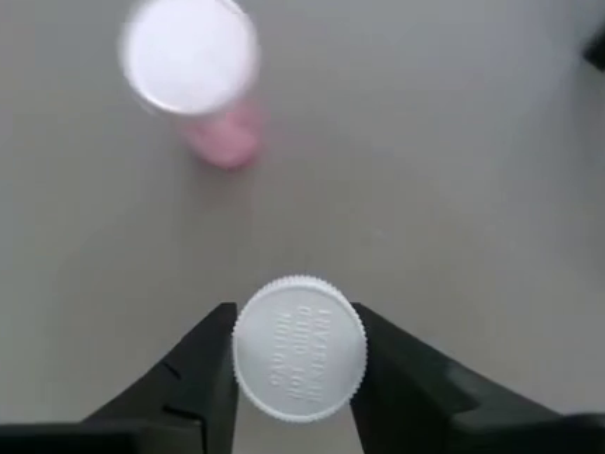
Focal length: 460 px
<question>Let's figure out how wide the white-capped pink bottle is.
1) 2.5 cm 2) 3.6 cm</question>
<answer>1</answer>
